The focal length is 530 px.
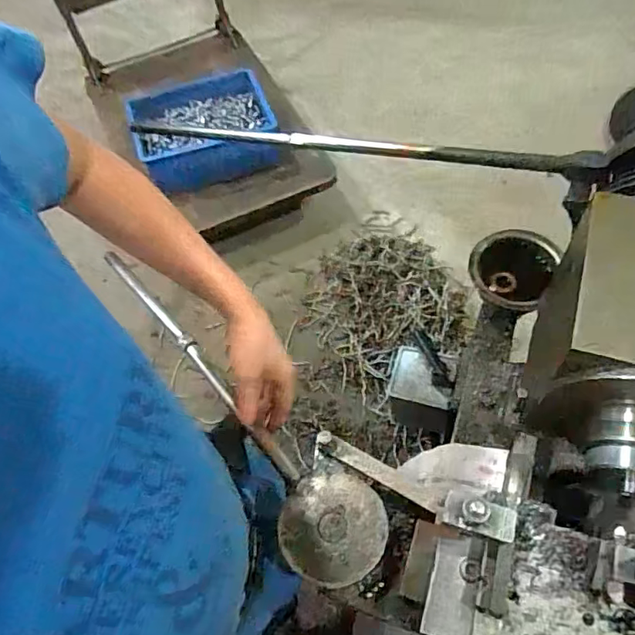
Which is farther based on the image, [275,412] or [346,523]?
[275,412]

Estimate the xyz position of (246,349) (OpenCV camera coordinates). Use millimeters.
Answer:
(-70, 33, 525)

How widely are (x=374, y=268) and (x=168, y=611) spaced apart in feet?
4.52

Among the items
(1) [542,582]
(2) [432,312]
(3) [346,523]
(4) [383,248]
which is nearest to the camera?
(1) [542,582]

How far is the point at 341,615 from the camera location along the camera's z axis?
3.813 feet

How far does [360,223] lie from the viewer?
1.88 meters

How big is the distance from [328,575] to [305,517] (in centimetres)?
5.5

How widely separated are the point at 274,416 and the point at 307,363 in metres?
1.01

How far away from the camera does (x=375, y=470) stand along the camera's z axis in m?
0.49

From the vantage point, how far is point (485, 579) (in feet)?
1.31

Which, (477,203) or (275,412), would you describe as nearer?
(275,412)

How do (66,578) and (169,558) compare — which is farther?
(169,558)

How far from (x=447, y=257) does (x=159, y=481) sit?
64.66 inches

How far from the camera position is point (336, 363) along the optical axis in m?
1.56

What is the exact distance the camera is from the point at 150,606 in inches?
11.71

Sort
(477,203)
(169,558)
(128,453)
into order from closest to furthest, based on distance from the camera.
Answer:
(128,453) → (169,558) → (477,203)

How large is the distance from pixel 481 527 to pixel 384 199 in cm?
175.2

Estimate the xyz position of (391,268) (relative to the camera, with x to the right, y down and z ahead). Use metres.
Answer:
(0.223, -0.146, 1.581)

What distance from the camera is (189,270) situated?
499 mm

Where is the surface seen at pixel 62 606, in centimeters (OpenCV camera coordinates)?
(-11.7, 13.3, 23.7)

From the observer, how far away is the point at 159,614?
30.3 centimetres

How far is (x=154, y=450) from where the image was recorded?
0.30m

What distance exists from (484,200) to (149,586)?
1.80m
